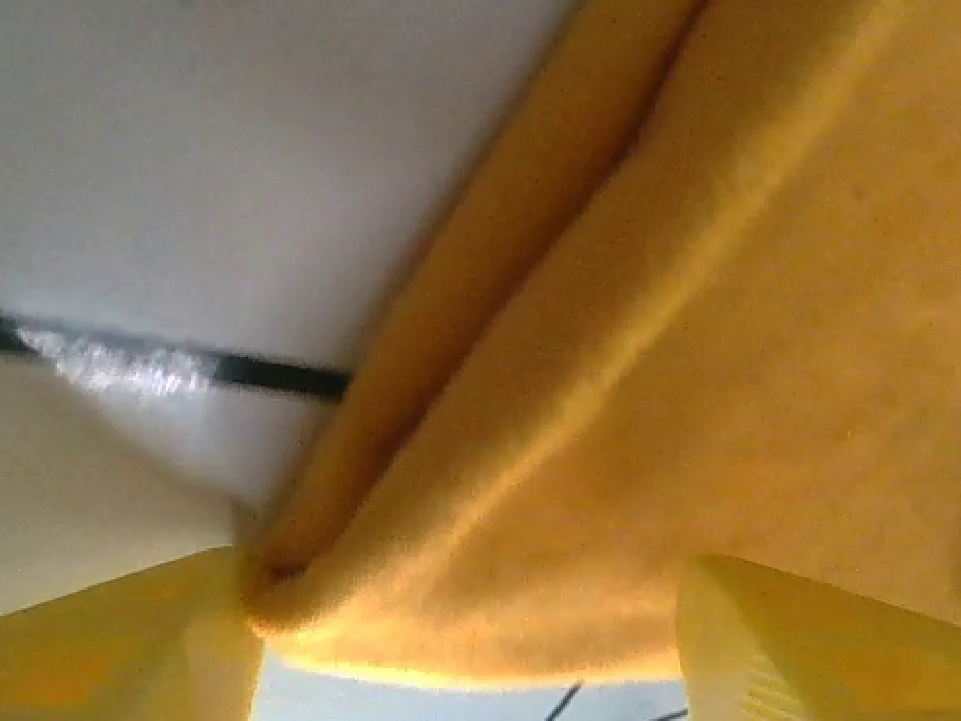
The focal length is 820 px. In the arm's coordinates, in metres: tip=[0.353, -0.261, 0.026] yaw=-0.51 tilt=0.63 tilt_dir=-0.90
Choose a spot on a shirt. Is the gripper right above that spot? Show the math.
Shirt: at (769, 268)
Spot straight below the gripper: (459, 576)
Error right in the picture ≈ 0.047 m
Error up in the picture ≈ 0.025 m
Picture right, in the arm's axes = (cos(yaw), sin(yaw)) = (cos(-0.51), sin(-0.51)) = (0.873, -0.488)
Picture up, in the arm's axes = (-sin(yaw), cos(yaw)) = (0.488, 0.873)
Move = error right * picture right + error up * picture up = 0.047 * (0.873, -0.488) + 0.025 * (0.488, 0.873) = (0.053, -0.001) m
New position = tip + move = (0.353, -0.261) + (0.053, -0.001) = (0.406, -0.262) m
Distance to move = sqrt(0.053^2 + (-0.001)^2) = 0.053 m
Lined up (within 0.02 m)? 0.053 >= 0.02, so no
